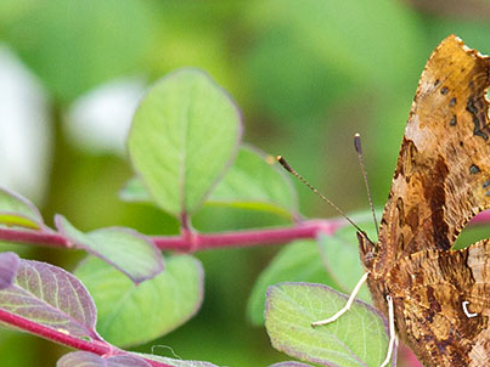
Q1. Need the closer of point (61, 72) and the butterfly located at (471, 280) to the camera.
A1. the butterfly located at (471, 280)

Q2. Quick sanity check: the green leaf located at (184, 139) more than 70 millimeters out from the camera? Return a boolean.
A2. true

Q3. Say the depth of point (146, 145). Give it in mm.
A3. 175 millimeters

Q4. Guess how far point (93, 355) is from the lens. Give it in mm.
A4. 148 millimeters

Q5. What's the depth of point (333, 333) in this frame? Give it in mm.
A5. 157 millimeters

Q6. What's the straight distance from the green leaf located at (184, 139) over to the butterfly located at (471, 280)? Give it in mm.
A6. 38 millimeters

